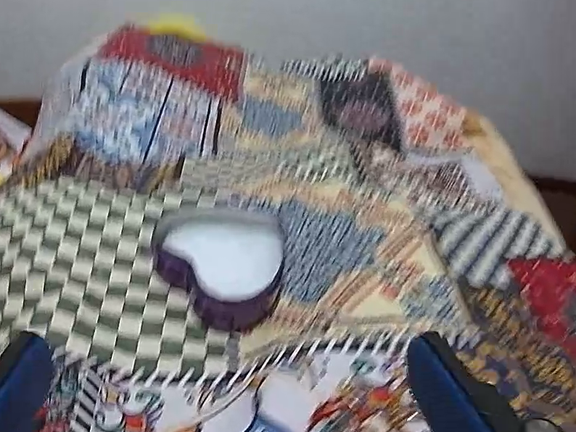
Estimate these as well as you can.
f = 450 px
How much is the width of the purple heart-shaped box seen at (223, 254) in centimeters? Leave out the unit. Answer: 9.1
Depth reading at the purple heart-shaped box seen at (223, 254) in centimeters? Leave out the unit. Answer: 32.6
